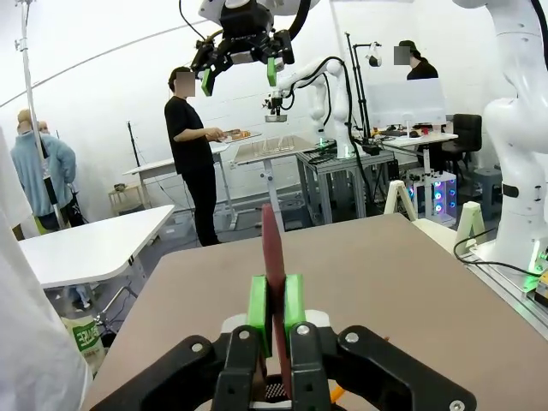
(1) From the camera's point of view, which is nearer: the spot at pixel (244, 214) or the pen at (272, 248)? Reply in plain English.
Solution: The closer one is the pen at (272, 248).
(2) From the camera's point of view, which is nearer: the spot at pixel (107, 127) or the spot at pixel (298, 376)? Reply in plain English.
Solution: The closer one is the spot at pixel (298, 376).
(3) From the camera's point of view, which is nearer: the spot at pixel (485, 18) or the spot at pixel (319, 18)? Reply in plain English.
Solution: The closer one is the spot at pixel (485, 18).
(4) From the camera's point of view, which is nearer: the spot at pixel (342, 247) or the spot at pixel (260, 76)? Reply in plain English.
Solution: The closer one is the spot at pixel (342, 247).
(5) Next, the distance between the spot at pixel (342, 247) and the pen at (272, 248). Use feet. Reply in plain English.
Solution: That's roughly 1.7 feet.
